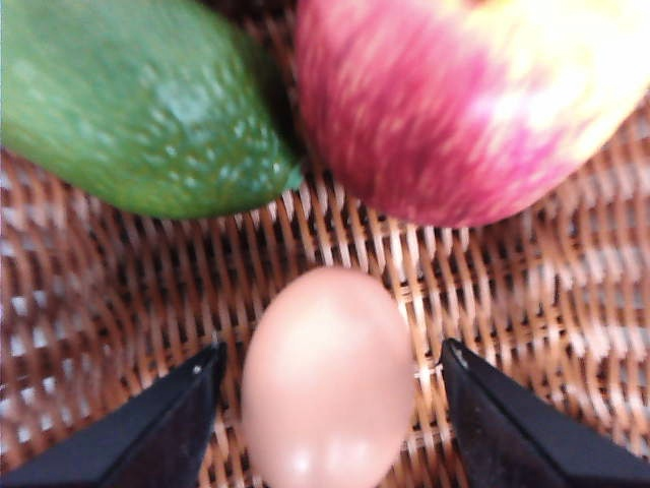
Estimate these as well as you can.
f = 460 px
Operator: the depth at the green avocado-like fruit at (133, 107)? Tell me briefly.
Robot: About 9.0 cm.
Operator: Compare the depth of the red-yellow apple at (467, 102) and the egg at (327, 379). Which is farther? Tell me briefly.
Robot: The egg, I'd say.
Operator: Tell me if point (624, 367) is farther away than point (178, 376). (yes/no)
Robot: Yes.
